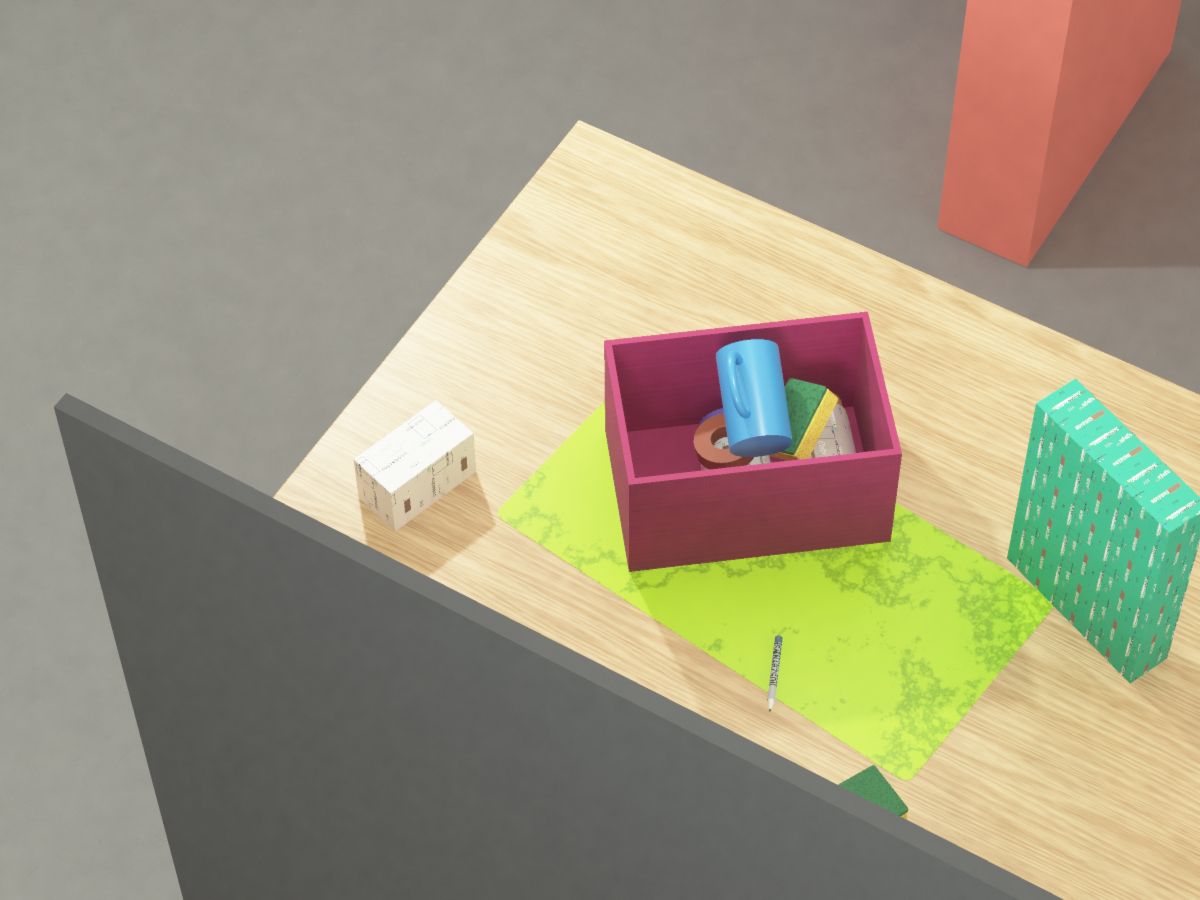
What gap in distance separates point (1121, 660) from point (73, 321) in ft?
6.85

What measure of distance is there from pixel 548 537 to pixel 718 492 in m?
0.23

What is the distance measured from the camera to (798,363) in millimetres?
3361

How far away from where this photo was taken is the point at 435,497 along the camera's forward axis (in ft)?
11.04

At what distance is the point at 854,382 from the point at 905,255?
138.5 centimetres

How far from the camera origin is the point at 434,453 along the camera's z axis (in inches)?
130.63

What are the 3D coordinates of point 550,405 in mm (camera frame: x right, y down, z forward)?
(-58, -52, 3451)

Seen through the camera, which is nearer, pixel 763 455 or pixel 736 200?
pixel 763 455

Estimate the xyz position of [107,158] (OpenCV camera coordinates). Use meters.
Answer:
(-0.819, -0.485, 4.891)

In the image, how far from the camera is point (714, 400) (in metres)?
3.40

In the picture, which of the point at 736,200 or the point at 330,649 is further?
the point at 736,200

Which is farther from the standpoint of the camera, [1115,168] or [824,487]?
[1115,168]

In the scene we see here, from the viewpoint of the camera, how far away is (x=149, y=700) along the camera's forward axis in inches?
128.63

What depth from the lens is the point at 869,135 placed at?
4.91m

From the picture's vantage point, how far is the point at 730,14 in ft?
16.65

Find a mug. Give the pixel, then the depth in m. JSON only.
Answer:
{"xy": [753, 398], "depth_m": 3.223}

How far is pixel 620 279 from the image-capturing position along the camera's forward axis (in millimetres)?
3563

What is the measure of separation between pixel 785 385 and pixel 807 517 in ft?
0.63

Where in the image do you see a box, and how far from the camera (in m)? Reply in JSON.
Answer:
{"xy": [1104, 530], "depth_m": 3.096}
